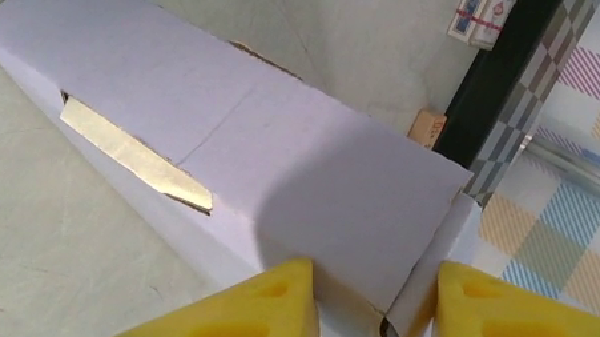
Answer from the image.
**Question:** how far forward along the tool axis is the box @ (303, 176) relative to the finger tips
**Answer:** Roughly 0.014m ahead of the tips.

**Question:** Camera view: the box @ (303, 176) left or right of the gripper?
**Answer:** Left, I think.

